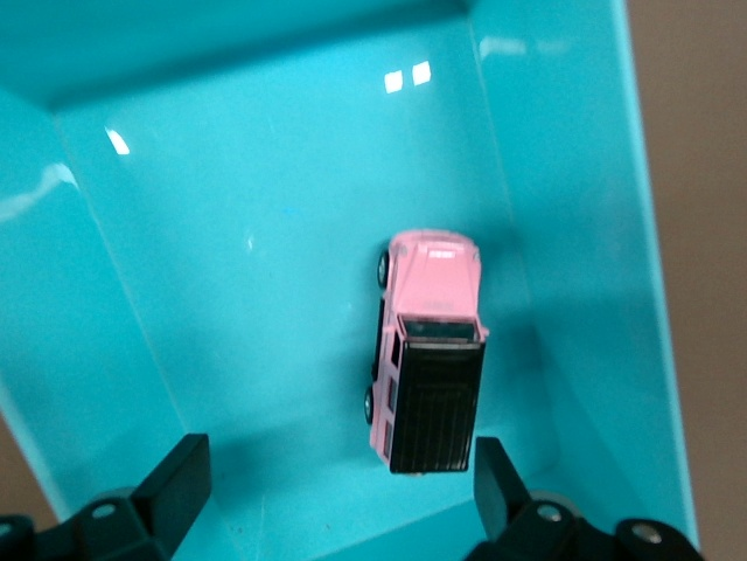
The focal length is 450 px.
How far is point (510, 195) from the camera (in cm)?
21.7
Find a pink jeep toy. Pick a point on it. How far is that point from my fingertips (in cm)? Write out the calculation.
Where the fingertips would meet: at (346, 446), depth ≈ 16.4 cm
Pink jeep toy: at (421, 397), depth ≈ 18.1 cm
Forward = object depth - fingertip depth = 18.1 - 16.4 = 1.7 cm
Right of the fingertips ≈ 2.9 cm
Down from the fingertips ≈ -1.3 cm
Total distance = √(forward² + right² + down²) = √(1.7² + 2.9² + (-1.3)²) = 3.6 cm
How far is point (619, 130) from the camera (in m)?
0.147
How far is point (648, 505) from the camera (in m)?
0.189
